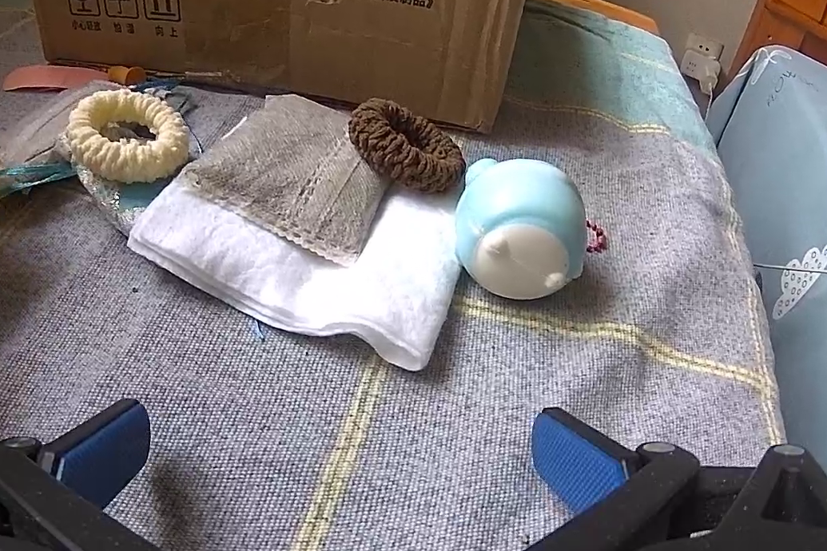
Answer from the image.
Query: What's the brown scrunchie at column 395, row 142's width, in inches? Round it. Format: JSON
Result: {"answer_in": 2}
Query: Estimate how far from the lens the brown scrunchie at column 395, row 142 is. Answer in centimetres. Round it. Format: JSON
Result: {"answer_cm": 21}
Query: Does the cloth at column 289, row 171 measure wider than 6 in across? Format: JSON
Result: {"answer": false}
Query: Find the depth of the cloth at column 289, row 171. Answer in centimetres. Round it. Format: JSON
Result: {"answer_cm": 21}
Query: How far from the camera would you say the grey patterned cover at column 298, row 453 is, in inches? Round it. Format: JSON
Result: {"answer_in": 6}
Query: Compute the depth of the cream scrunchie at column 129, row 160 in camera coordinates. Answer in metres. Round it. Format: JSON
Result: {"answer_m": 0.19}
